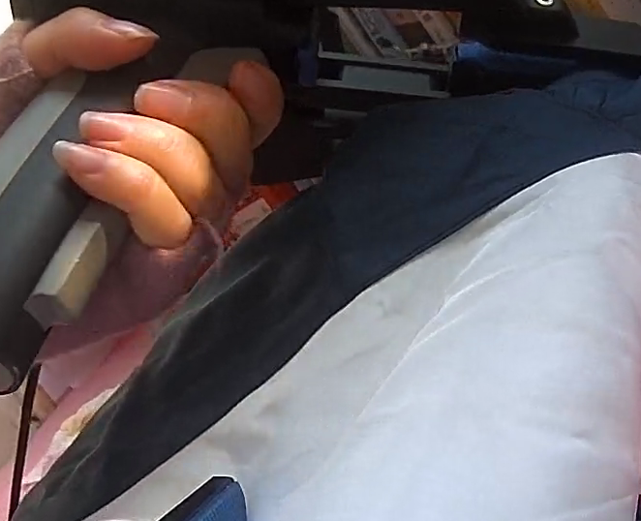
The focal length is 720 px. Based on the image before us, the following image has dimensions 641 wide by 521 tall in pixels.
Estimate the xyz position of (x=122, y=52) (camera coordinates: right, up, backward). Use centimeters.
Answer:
(-5.1, 5.3, -17.6)

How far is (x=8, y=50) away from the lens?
0.600 feet

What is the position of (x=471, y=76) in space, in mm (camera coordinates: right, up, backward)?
(44, 55, -209)

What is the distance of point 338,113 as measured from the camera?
0.23 meters

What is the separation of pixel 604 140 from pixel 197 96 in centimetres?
10.2

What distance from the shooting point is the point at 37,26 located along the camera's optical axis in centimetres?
18.7

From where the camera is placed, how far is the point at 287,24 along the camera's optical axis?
0.632ft

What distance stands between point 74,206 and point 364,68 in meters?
0.10

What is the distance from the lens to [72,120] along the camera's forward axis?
6.72 inches

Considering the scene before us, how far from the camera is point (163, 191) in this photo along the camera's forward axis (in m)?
0.17

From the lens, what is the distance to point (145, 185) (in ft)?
0.54

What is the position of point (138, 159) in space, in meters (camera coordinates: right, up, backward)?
(-0.043, 0.024, -0.167)

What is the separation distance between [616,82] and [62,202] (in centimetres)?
14.9

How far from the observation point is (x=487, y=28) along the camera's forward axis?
0.643 feet

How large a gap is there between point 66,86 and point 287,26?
0.06m

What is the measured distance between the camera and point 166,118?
17.5 centimetres
